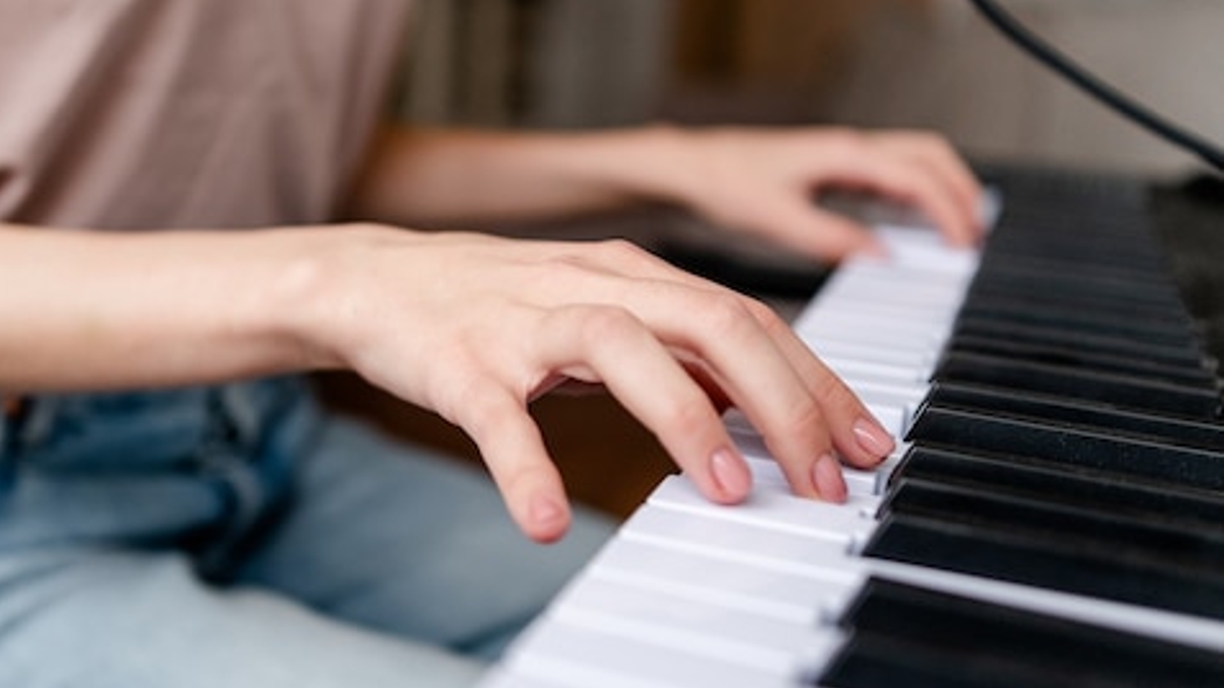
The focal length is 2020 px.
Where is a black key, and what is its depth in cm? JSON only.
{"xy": [1084, 383], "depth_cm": 57.9}
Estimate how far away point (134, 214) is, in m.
0.747
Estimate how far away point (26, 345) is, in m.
0.588
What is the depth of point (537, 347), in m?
0.503
